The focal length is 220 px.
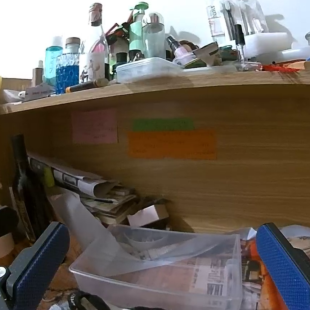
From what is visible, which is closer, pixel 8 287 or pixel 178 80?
pixel 8 287

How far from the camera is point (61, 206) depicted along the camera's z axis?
43.0 cm

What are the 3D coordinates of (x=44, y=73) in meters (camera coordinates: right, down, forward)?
(-0.248, -0.183, 0.429)

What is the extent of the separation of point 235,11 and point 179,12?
147mm

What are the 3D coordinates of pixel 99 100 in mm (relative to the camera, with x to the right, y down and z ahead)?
(-86, -85, 330)

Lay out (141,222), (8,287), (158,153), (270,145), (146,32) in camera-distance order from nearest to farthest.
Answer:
1. (8,287)
2. (146,32)
3. (270,145)
4. (141,222)
5. (158,153)

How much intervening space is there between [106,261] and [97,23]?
0.459 metres

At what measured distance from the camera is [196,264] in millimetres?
400

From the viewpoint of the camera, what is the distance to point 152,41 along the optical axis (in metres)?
0.359

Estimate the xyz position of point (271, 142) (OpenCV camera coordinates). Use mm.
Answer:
(238, -27, 412)

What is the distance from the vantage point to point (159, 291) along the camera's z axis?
250 mm

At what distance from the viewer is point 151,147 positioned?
513 millimetres

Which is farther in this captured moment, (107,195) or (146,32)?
(107,195)

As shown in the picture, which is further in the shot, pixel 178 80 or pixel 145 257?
pixel 145 257

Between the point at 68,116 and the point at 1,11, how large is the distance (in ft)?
2.449

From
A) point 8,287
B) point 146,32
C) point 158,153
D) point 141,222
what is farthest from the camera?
point 158,153

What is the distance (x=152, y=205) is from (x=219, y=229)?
171 mm

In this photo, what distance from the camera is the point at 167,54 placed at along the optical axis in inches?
15.17

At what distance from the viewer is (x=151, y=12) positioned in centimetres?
34.8

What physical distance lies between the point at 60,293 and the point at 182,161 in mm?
374

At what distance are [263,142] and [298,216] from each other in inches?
7.51

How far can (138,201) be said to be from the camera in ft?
1.745

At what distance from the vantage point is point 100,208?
1.451 feet
